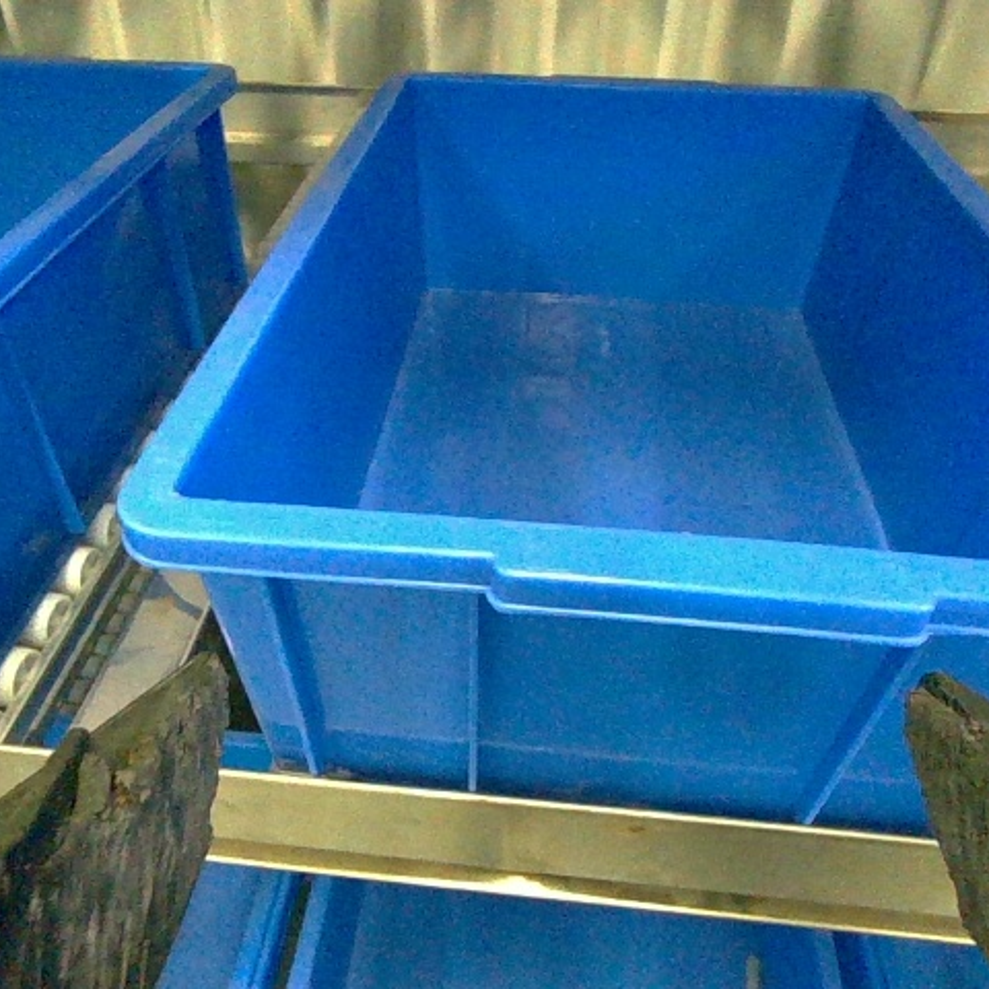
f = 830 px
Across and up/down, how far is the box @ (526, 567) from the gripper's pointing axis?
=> Move 0.1 in to the right and 2.2 in down.
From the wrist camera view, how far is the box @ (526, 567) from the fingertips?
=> Around 4.7 in to the box @ (526, 567).
